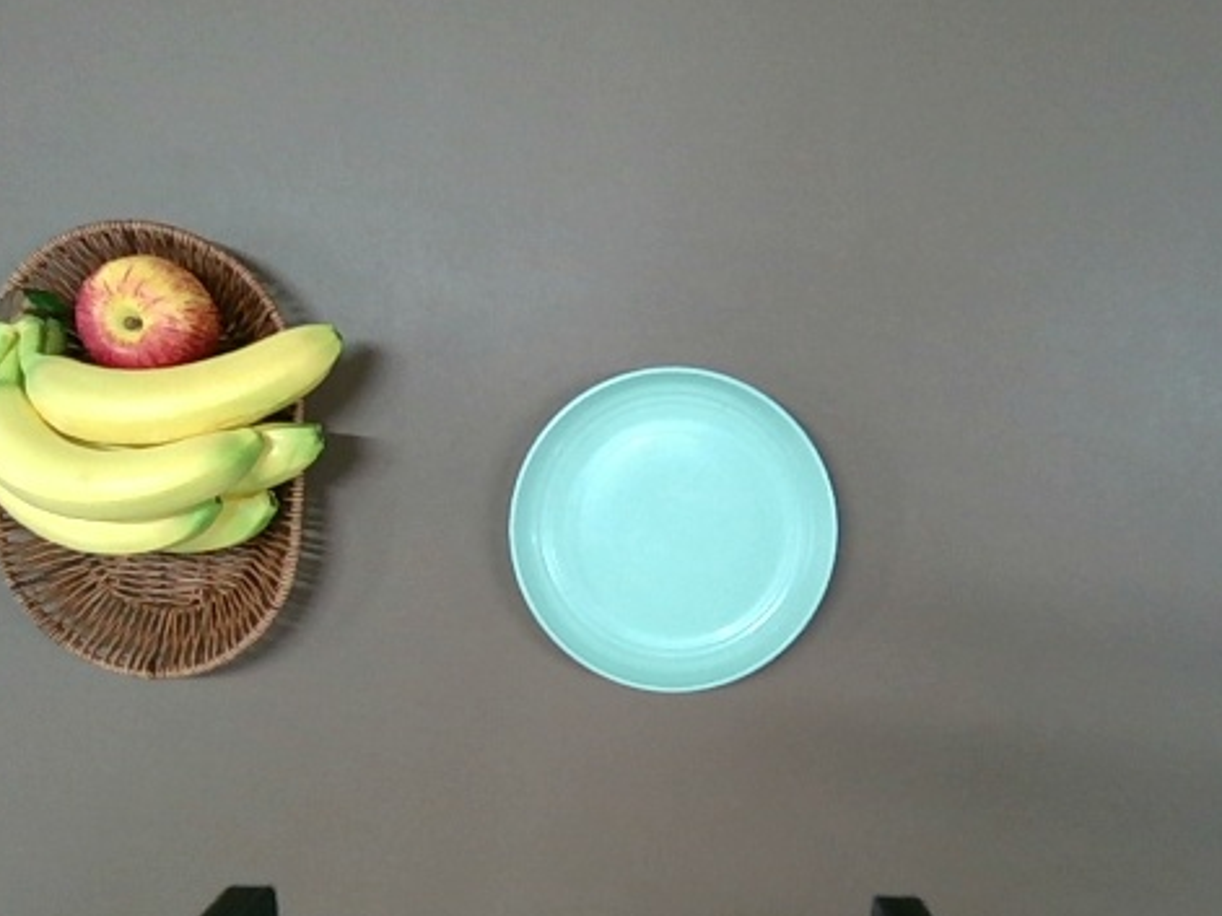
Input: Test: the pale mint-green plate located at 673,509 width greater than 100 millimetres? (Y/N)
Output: Y
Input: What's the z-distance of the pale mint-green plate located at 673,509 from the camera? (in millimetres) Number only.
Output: 630
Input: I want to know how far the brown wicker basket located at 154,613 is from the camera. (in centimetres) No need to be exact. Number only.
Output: 66
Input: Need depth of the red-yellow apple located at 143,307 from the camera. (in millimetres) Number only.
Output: 562
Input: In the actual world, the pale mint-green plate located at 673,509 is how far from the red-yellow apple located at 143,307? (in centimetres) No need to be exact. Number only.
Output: 33
